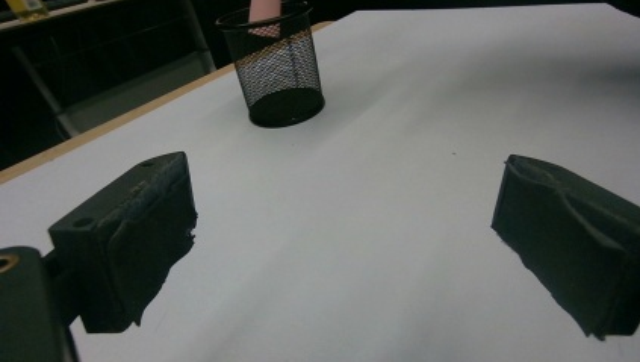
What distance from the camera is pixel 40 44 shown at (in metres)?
1.327

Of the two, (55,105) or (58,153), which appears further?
(55,105)

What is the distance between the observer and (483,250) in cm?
17.7

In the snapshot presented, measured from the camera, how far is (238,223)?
0.227 metres

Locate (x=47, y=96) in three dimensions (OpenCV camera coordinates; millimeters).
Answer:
(-1101, -343, 1320)

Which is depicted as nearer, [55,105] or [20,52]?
[20,52]

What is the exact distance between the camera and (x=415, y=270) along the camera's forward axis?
6.85 inches

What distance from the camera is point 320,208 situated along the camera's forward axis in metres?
0.225

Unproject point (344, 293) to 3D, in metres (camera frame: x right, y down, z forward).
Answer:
(0.013, 0.058, 0.171)

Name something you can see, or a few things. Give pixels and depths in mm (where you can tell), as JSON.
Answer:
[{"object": "cup", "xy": [276, 62], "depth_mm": 293}, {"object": "pink handle", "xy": [265, 9]}]

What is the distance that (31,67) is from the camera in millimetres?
1260

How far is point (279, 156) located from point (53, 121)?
154.8 centimetres

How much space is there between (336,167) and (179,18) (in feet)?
6.069

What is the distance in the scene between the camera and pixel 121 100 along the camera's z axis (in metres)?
1.594

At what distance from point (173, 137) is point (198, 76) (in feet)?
5.525

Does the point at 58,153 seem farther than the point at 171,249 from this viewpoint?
Yes

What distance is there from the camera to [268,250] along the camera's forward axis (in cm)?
20.3

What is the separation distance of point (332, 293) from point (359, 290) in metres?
0.014
